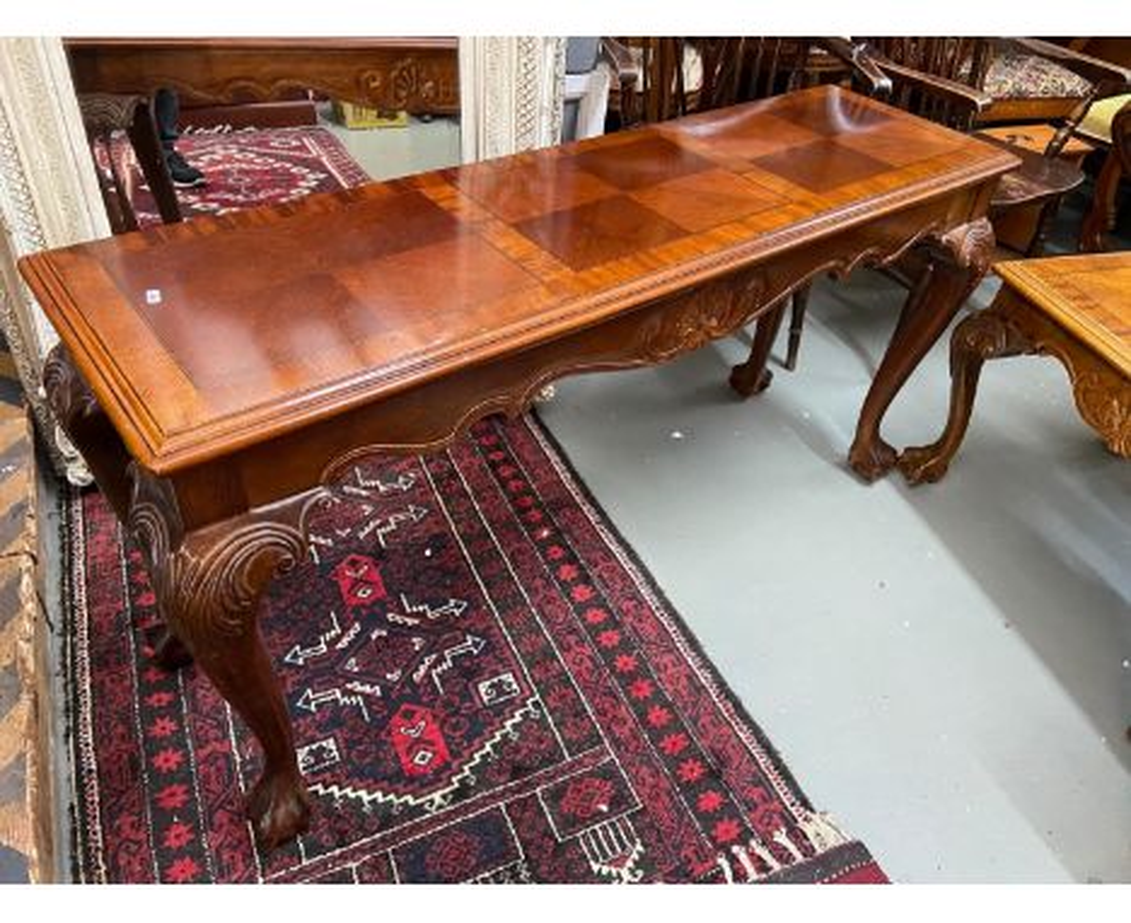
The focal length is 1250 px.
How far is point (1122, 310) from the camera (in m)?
1.998
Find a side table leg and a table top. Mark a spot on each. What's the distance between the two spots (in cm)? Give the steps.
Side table leg: pixel (230, 627), depth ≈ 145.8 cm
Table top: pixel (465, 262), depth ≈ 166.3 cm
Gap in the image plane ≈ 52.7 cm
Depth gap = 166.3 − 145.8 = 20.5 cm
Straight-line distance = √(gap in the image plane² + depth gap²) = √(52.7² + 20.5²) = 56.5 cm
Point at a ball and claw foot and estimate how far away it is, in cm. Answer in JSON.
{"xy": [279, 810], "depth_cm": 173.0}
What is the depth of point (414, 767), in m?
1.872
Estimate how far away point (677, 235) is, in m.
1.736
